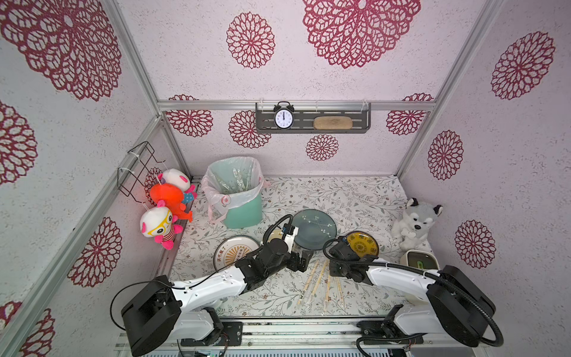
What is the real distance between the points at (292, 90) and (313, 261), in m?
0.716
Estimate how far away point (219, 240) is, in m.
0.989
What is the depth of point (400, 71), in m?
0.864
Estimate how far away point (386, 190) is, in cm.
117.8
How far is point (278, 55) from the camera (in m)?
0.813
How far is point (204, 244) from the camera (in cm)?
97.4
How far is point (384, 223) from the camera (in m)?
1.049
